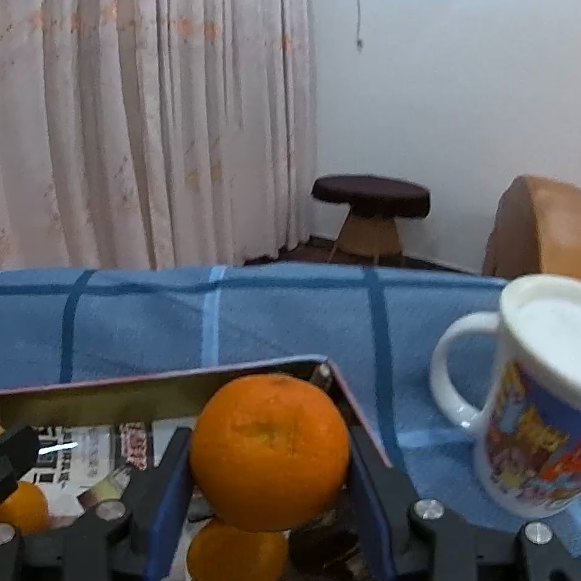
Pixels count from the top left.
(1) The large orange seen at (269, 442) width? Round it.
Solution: Best guess: 0.04 metres.
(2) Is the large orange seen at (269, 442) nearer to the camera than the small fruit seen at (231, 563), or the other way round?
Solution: The large orange is closest.
